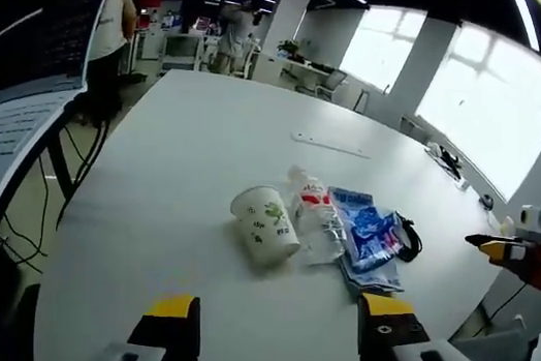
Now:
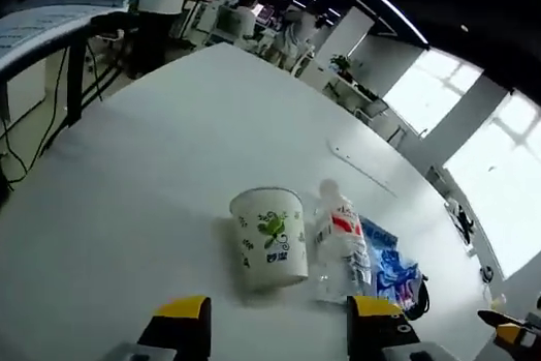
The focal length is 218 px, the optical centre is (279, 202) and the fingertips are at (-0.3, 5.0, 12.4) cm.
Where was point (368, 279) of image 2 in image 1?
[345, 236]
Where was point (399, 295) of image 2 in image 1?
[384, 243]
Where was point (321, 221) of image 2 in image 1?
[294, 202]
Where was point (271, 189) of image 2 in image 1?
[253, 189]
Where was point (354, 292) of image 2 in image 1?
[338, 250]
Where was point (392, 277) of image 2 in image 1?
[371, 229]
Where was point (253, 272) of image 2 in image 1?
[260, 254]
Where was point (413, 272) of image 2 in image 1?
[391, 220]
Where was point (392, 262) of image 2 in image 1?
[371, 217]
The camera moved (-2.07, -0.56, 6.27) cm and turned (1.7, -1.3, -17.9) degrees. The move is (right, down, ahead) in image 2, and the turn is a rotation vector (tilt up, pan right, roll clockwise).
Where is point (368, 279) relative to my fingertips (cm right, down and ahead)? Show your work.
Same point in image 1: (345, 236)
Lens distortion: too large to triangulate
Depth by eye ≈ 22.1 cm
Right of the camera ≈ 10.0 cm
Down from the camera ≈ 8.7 cm
Offset = (right, down, depth) − fingertips = (10.0, 8.7, 22.1) − (-0.3, 5.0, 12.4) = (10.3, 3.7, 9.7) cm
Is that point where the fingertips would close? no
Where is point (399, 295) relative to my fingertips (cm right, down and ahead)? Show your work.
Same point in image 1: (384, 243)
Lens distortion: too large to triangulate
Depth by eye ≈ 26.8 cm
Right of the camera ≈ 17.8 cm
Down from the camera ≈ 13.7 cm
Offset = (right, down, depth) − fingertips = (17.8, 13.7, 26.8) − (-0.3, 5.0, 12.4) = (18.1, 8.7, 14.4) cm
Is that point where the fingertips would close? no
